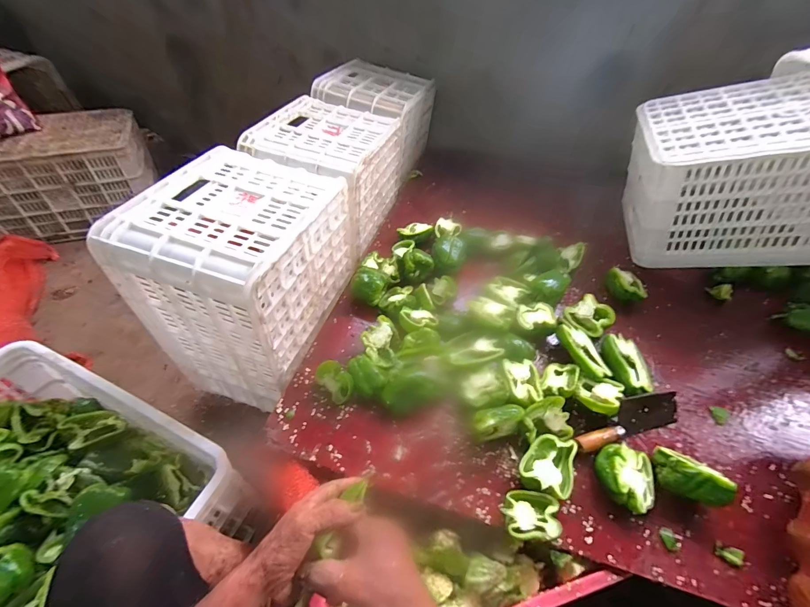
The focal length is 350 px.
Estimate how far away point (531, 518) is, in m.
0.507
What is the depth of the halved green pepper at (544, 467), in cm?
57.3
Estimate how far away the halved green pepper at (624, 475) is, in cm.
56.3
